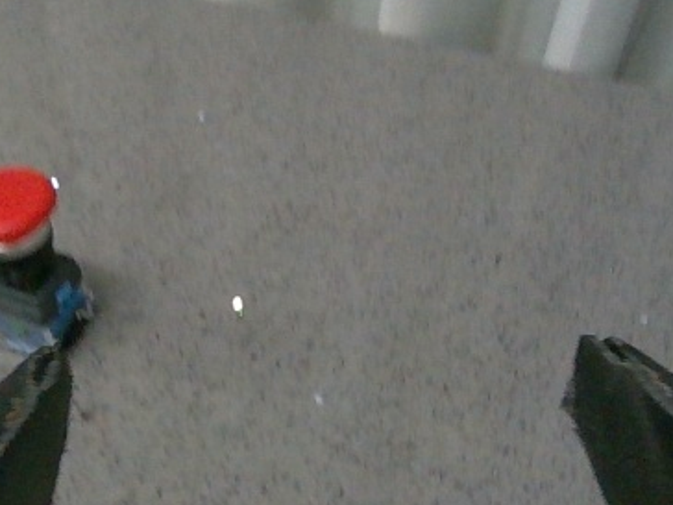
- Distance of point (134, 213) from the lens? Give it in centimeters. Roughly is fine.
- That's 36 cm.
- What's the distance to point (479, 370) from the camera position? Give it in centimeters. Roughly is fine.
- Around 31 cm.
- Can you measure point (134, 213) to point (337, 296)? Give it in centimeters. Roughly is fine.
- My estimate is 11 cm.
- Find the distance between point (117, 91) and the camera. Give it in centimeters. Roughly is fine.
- Approximately 44 cm.
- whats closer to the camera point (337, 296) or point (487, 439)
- Point (487, 439), it seems.
